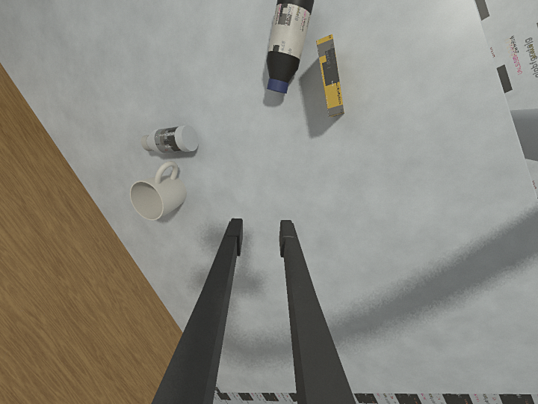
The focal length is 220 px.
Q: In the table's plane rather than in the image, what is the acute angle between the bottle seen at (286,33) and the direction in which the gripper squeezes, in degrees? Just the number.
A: 79
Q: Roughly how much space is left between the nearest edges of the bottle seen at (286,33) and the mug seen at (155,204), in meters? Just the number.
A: 0.214
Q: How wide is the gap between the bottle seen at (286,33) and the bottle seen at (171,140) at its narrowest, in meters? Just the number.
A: 0.157
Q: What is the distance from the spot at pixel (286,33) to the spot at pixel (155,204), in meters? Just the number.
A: 0.386
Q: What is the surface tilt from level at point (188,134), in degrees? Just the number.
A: 90
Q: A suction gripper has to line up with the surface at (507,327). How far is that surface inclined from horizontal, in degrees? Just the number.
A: 0
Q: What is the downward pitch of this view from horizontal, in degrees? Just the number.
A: 63
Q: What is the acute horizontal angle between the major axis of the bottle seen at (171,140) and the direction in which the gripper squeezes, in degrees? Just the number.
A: 9
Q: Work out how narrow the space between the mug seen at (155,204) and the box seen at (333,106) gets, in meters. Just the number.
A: 0.284
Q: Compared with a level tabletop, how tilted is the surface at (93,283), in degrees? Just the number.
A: 90
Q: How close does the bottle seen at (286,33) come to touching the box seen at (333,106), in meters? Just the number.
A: 0.022
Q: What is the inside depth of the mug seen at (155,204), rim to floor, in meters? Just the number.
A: 0.069
